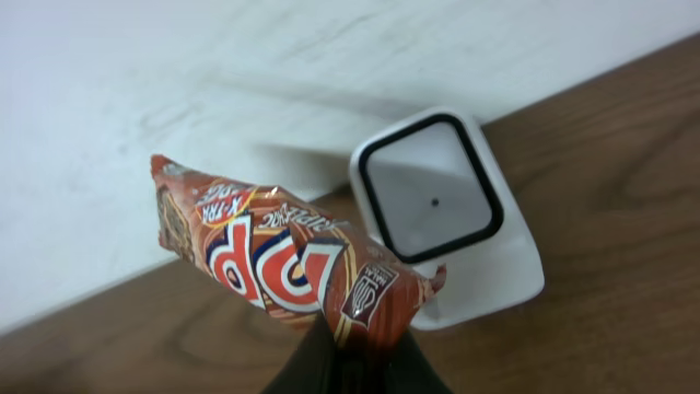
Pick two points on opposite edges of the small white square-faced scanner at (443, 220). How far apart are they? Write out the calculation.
Actual size ≈ 13.5 cm
Endpoints: (398, 122), (487, 313)
Size in the image = √((487 - 398)² + (313 - 122)²) = 211 px
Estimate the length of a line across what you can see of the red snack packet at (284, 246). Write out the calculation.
Actual size ≈ 3.2 cm
Endpoints: (255, 305), (306, 202)
Size in the image = √((306 - 255)² + (305 - 202)²) = 115 px
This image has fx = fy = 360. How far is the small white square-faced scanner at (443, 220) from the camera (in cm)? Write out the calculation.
Depth = focal length · actual size / size in the image = 360 · 13.5 / 211 = 23.0 cm
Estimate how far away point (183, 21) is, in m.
0.213
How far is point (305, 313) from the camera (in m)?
0.088
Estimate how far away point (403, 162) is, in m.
0.223
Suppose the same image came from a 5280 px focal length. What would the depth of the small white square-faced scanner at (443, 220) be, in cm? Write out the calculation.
Depth = focal length · actual size / size in the image = 5280 · 13.5 / 211 = 337.8 cm
